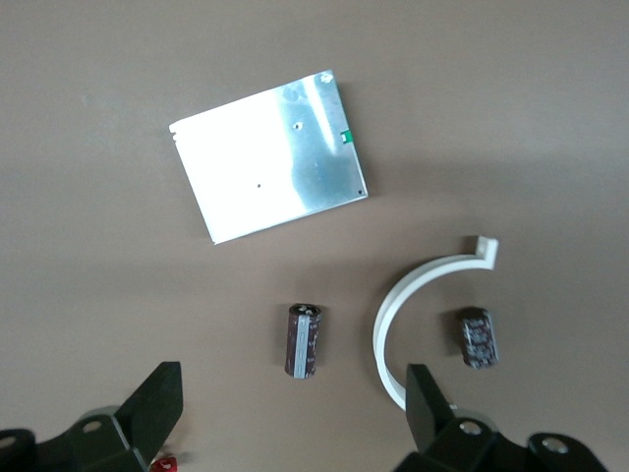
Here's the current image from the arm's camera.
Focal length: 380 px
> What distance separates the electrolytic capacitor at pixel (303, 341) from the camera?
Approximately 336mm.
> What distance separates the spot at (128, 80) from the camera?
Approximately 319mm.
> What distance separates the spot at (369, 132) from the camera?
Approximately 323mm.
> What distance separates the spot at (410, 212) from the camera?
Approximately 337mm.
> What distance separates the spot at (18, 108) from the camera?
Approximately 326mm.
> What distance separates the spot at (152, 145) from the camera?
Approximately 330mm.
